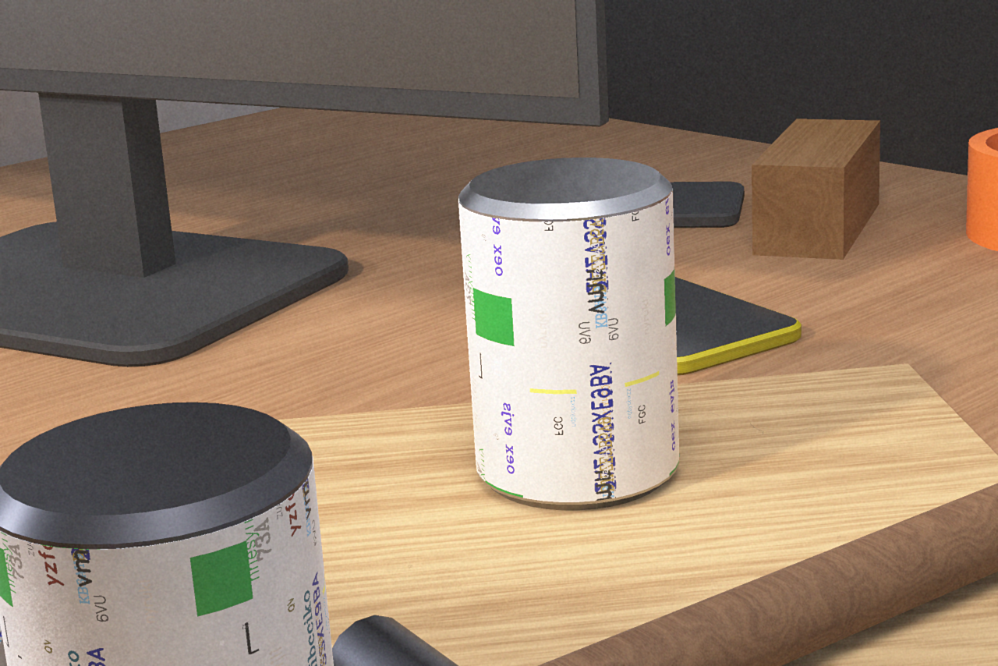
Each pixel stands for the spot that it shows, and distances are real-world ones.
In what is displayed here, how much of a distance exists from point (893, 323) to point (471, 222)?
0.268 meters

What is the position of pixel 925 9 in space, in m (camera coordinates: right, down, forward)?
(0.249, -0.189, 1.008)

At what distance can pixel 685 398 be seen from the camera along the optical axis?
2.285 feet

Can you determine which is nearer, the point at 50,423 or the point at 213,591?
the point at 213,591

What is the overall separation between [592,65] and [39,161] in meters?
0.613

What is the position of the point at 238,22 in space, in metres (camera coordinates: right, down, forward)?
(-0.118, -0.141, 0.782)

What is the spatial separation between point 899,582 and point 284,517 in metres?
0.232

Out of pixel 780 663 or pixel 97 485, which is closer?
pixel 97 485

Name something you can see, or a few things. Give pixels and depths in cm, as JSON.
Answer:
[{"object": "block", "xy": [815, 189], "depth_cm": 86.2}]

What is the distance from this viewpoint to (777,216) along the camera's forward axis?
2.868 feet

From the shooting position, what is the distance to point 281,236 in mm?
973

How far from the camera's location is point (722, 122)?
1148 mm

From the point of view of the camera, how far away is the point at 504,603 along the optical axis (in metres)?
0.538

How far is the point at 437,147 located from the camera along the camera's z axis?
116.8 cm

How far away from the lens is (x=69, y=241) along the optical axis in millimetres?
893

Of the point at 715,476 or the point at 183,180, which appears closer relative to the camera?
the point at 715,476

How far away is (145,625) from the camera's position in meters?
0.323

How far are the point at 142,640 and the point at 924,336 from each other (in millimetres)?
502
